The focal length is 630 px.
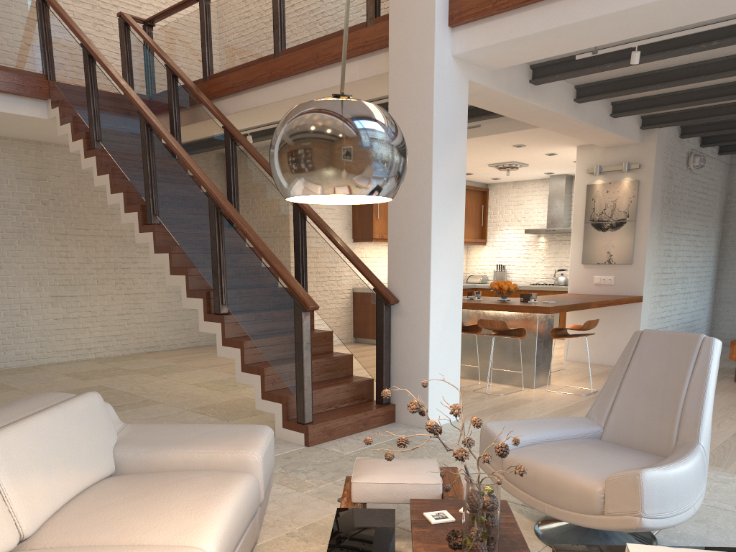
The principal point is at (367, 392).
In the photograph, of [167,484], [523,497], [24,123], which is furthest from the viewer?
[24,123]

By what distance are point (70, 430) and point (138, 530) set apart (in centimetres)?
69

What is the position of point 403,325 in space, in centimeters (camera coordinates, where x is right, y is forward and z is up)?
(29, 515, 56)

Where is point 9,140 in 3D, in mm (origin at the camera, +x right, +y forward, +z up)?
(-4444, 7772, 3129)

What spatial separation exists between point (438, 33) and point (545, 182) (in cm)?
738

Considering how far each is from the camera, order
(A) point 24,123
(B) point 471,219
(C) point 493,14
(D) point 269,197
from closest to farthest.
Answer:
(C) point 493,14, (D) point 269,197, (A) point 24,123, (B) point 471,219

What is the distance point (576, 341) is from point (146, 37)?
21.0 feet

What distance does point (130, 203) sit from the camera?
5.95 m

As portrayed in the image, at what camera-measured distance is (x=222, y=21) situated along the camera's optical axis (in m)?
6.48

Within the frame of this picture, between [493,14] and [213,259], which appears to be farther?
[213,259]

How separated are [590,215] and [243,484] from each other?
22.9 feet

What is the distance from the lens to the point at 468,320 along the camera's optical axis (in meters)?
7.19

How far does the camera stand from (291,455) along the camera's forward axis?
176 inches

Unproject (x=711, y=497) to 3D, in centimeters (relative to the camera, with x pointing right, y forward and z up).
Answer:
(200, 365, -61)

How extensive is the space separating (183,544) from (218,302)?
330 centimetres

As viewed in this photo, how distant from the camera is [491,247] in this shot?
12.3 m

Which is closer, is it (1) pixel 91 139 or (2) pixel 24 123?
(1) pixel 91 139

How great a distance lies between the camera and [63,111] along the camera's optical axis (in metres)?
6.57

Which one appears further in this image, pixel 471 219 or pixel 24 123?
pixel 471 219

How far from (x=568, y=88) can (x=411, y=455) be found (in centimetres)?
412

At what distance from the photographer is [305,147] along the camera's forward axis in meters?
1.31

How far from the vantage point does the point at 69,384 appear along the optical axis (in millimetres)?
7073

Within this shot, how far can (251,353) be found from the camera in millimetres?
5080
